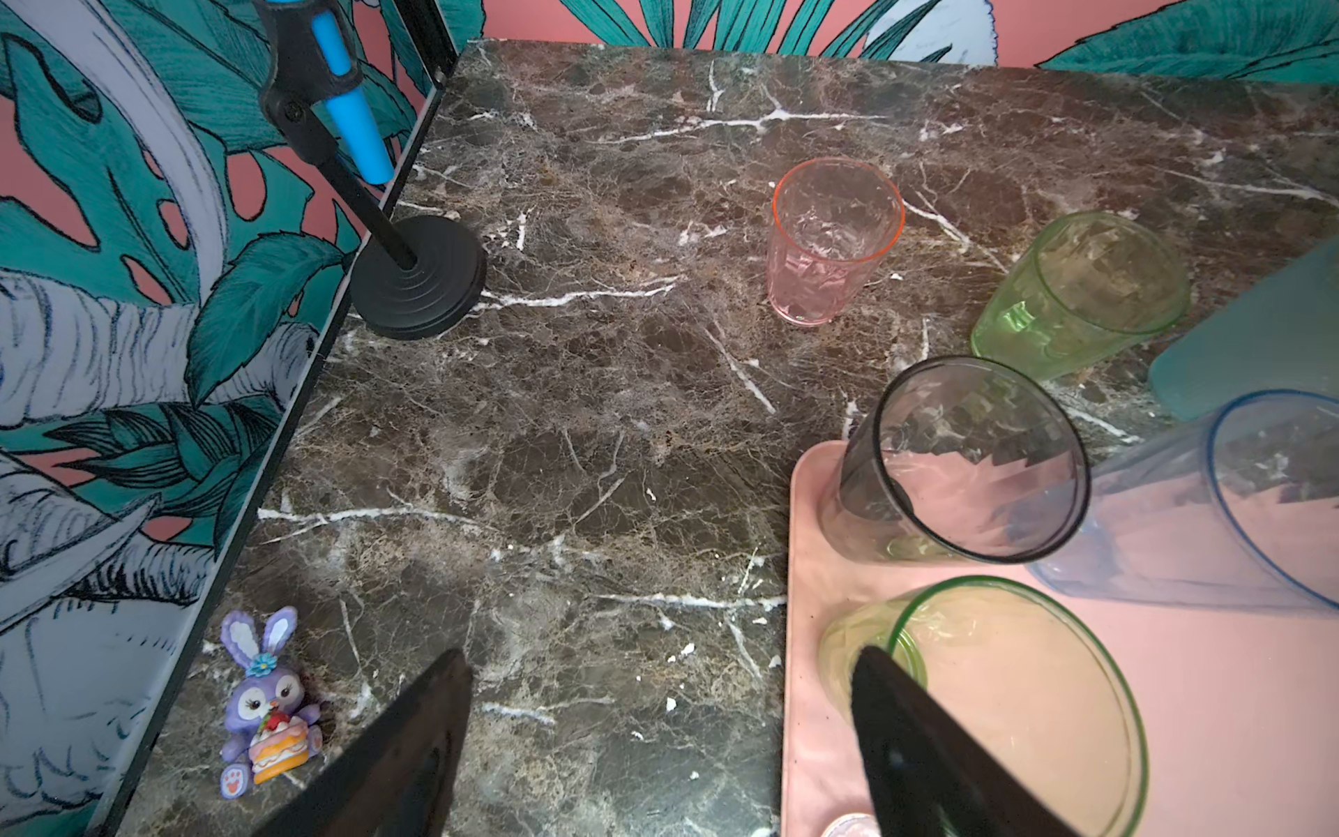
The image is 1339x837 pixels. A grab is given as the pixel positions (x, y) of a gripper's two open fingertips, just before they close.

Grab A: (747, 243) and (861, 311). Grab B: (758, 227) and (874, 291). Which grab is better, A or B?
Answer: B

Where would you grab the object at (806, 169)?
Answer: [[766, 214], [881, 278]]

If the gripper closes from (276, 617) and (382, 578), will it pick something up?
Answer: No

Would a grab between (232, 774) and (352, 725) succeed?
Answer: Yes

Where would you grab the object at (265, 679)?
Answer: [[220, 728], [340, 668]]

